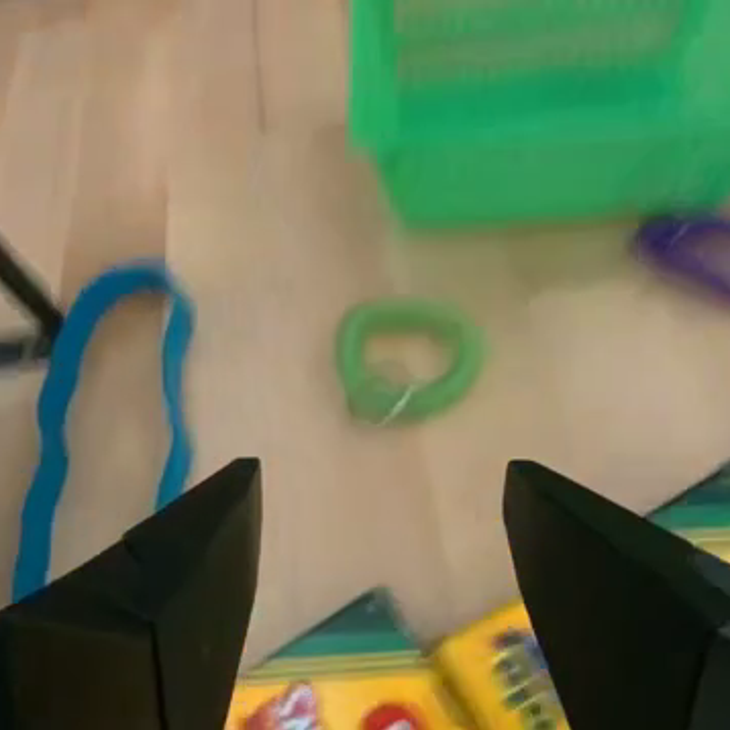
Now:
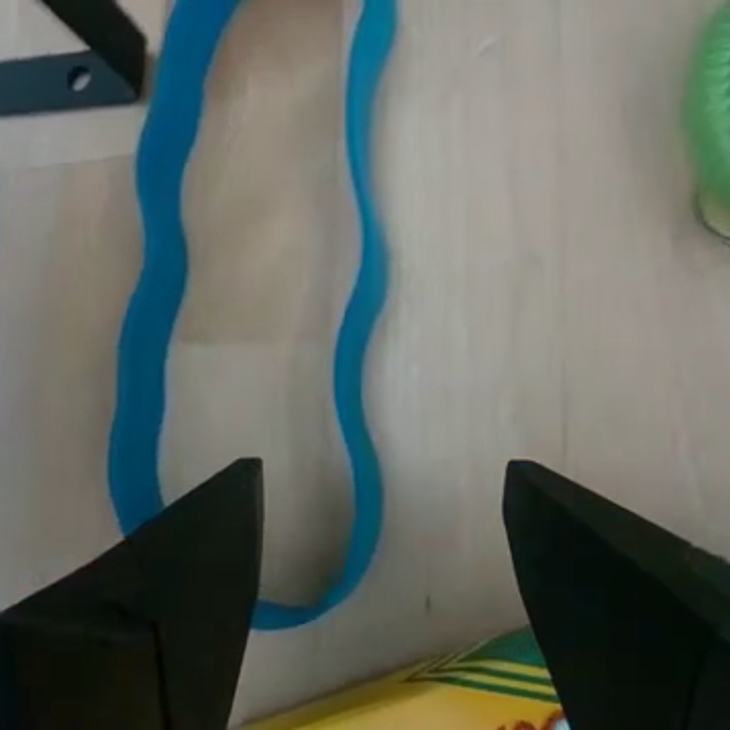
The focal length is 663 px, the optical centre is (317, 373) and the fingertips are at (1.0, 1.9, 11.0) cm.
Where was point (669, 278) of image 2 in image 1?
[339, 447]
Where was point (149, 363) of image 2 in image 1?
[41, 523]
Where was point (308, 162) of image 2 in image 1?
[141, 402]
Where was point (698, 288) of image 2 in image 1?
[353, 450]
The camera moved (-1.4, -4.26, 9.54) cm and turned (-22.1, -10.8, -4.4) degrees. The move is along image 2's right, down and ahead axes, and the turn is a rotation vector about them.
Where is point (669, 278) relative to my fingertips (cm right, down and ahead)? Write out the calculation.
Same point in image 1: (339, 447)
Lens distortion: small
Without the rotation = (339, 447) rotated by (22.1, 10.8, 4.4) degrees = (475, 191)
Parallax in x = 475 - 669 = -194 px
Pixels from centre = 475 - 317 = 158 px
Depth = (focal length * move right - pixels from centre * move ahead) / parallax = (663 * (-1.4) - 158 * 9.54) / (-194) = (-928.2 - 1507.32) / (-194) = -2435.52 / (-194) = 12.6 cm
Right of the camera = (x - centre x) * depth / focal length = (669 - 317) * 12.6 / 663 = 6.7 cm
Down from the camera = (y - centre y) * depth / focal length = (278 - 373) * 12.6 / 663 = -1.8 cm
From the fingertips = (right, down, depth) - fingertips = (6.7, -1.8, 12.6) - (1.0, 1.9, 11.0) = (5.7, -3.7, 1.6) cm
Between the fingers? no
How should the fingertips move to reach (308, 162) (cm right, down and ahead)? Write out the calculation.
Same point in image 1: (141, 402)
Lens distortion: small
Without the rotation = (141, 402) rotated by (22.1, 10.8, 4.4) degrees = (273, 130)
Parallax in x = 273 - 308 = -35 px
Pixels from centre = 273 - 317 = -44 px
Depth = (focal length * move right - pixels from centre * move ahead) / parallax = (663 * (-1.4) - (-44) * 9.54) / (-35) = (-928.2 - (-419.76)) / (-35) = -508.44 / (-35) = 14.5 cm
Right of the camera = (x - centre x) * depth / focal length = (308 - 317) * 14.5 / 663 = -0.2 cm
Down from the camera = (y - centre y) * depth / focal length = (162 - 373) * 14.5 / 663 = -4.6 cm
From the fingertips = (right, down, depth) - fingertips = (-0.2, -4.6, 14.5) - (1.0, 1.9, 11.0) = (-1.2, -6.5, 3.5) cm
Between the fingers? no
